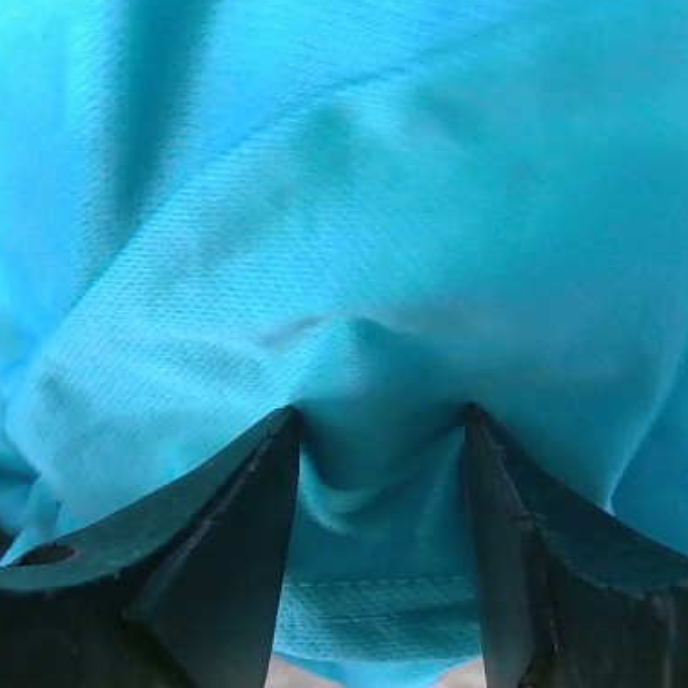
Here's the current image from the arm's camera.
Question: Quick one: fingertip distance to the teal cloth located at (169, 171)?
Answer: Around 7 centimeters, I'd say.

